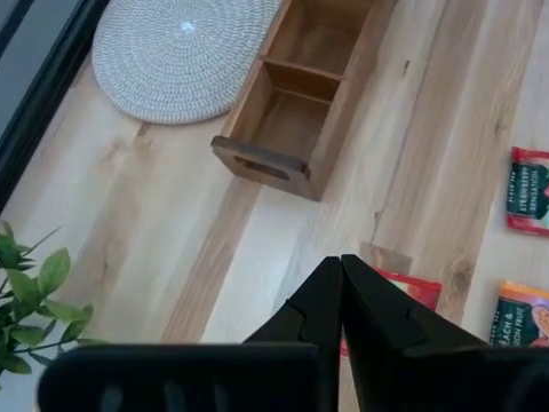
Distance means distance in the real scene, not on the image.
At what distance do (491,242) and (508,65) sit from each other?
0.15 metres

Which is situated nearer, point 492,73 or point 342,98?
point 342,98

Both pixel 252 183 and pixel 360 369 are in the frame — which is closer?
pixel 360 369

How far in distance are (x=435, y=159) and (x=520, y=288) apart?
0.371ft

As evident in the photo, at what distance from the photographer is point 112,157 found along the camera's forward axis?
351 mm

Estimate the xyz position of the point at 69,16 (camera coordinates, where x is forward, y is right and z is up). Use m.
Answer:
(0.390, -0.204, 0.189)

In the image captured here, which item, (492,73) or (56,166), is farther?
(56,166)

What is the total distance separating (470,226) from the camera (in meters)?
0.27

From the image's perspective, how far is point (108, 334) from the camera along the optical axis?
306 millimetres

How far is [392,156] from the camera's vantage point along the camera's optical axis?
0.29m

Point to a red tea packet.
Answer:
(412, 291)

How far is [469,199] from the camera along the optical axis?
270 mm

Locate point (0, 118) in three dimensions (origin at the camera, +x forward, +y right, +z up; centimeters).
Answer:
(39.6, -27.3, 8.8)

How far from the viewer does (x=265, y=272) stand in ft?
0.95

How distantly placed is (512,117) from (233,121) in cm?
22.0

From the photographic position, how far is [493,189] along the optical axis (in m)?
0.27

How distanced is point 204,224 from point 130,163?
94 mm

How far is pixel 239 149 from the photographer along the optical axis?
0.822ft
